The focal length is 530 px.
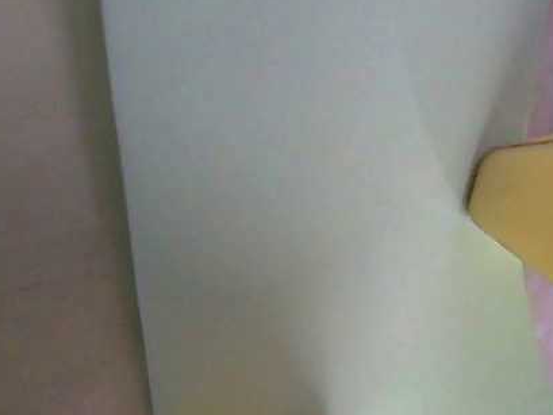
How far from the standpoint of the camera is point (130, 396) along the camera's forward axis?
0.206ft

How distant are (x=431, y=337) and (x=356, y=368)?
0.92 inches

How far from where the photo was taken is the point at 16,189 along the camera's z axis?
51 millimetres

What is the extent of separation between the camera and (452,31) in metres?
0.09

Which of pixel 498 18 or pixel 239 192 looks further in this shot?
pixel 498 18

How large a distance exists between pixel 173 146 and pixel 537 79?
0.306 feet

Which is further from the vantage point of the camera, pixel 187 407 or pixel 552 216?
pixel 552 216

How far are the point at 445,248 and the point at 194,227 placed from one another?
0.06 meters

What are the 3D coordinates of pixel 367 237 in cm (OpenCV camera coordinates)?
(1.5, 0.5, 8.7)

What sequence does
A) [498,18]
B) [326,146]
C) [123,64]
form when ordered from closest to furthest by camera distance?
[123,64], [326,146], [498,18]

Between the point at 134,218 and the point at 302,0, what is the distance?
34 millimetres

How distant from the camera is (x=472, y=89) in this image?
99 mm

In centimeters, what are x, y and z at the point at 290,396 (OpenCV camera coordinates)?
(0.2, 3.0, 8.2)

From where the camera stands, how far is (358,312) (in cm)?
8.9

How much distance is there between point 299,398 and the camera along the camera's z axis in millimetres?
83

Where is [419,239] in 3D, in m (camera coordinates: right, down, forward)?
(0.027, 0.006, 0.097)

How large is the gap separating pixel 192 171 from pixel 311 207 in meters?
0.02

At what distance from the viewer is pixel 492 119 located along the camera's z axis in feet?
0.35

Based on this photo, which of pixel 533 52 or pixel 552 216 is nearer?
pixel 552 216

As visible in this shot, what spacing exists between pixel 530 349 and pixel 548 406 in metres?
0.04

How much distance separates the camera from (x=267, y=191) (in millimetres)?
71

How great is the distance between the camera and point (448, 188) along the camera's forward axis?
10.1 centimetres

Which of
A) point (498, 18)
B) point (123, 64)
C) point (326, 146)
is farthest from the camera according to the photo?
point (498, 18)
